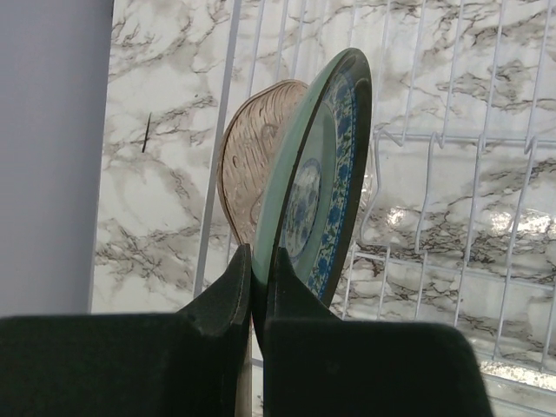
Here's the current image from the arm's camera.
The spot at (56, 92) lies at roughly 41.7 centimeters from the camera.
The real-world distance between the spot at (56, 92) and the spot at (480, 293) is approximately 51.4 centimeters.
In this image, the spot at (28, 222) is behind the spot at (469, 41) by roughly 10.3 centimeters.
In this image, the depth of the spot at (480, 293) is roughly 28.6 centimeters.
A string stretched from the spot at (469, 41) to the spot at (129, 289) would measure 44.9 centimeters.
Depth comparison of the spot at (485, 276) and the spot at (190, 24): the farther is the spot at (190, 24).
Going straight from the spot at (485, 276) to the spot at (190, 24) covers 41.1 centimeters.
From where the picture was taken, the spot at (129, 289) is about 42.2 centimeters away.
